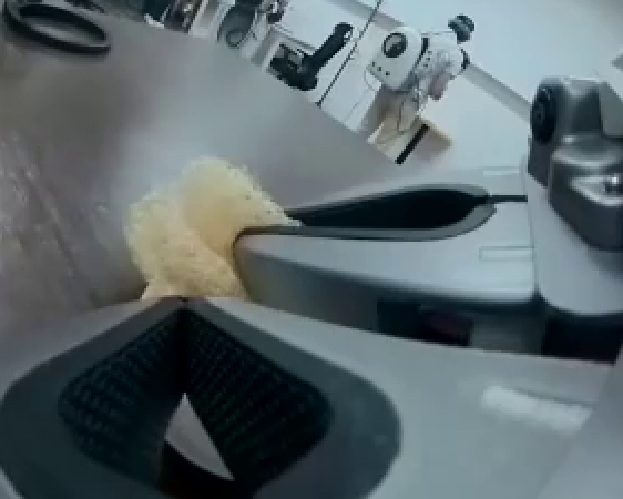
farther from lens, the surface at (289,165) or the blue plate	Can't see any blue plate
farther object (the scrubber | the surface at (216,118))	The surface at (216,118)
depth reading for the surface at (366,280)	3.7 inches
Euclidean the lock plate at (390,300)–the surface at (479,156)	Can't see any lock plate
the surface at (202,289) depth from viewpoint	4.9 inches
